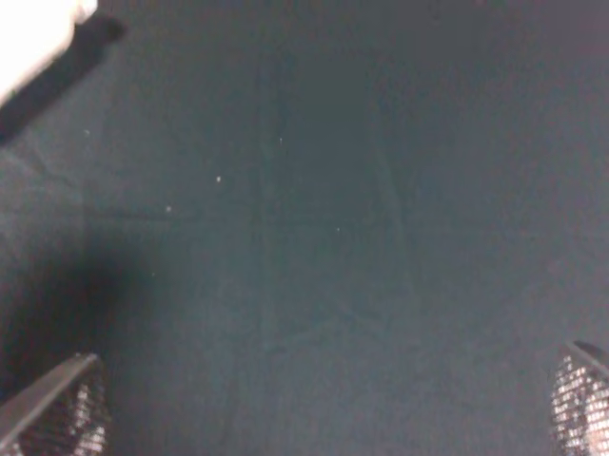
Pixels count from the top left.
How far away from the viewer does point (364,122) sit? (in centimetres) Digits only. 46.7
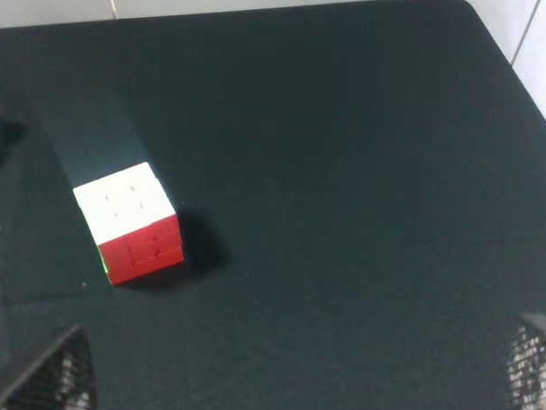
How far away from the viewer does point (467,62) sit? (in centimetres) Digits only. 59.4
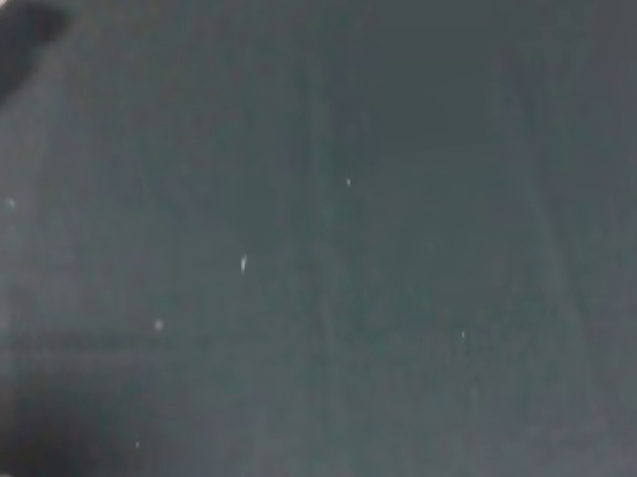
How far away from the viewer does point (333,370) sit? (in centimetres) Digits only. 40.5
